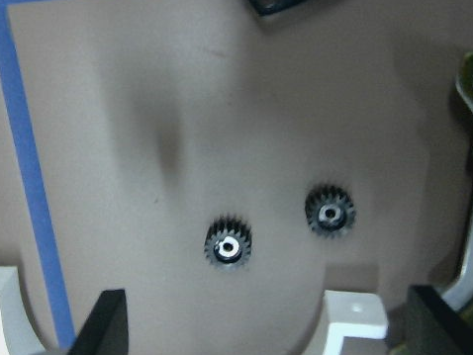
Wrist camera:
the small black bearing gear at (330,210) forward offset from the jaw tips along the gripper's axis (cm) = 5.1
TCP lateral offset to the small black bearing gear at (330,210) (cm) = right: 3.4
